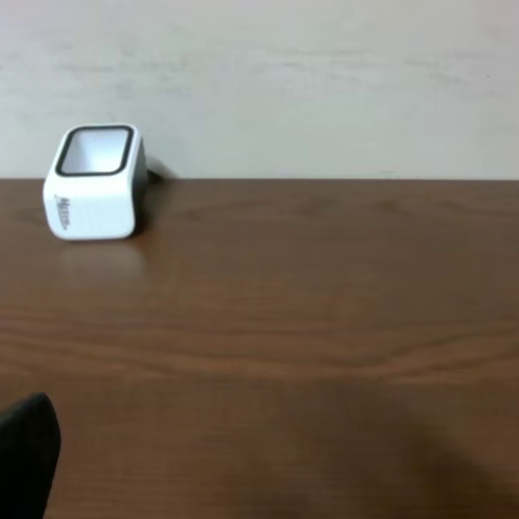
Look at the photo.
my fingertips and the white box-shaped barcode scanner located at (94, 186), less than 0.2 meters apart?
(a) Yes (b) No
b
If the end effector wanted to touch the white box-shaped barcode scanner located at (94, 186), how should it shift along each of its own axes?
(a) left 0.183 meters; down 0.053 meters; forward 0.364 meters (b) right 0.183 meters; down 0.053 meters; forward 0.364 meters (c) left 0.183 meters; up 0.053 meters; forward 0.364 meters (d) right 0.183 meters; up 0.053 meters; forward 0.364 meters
a
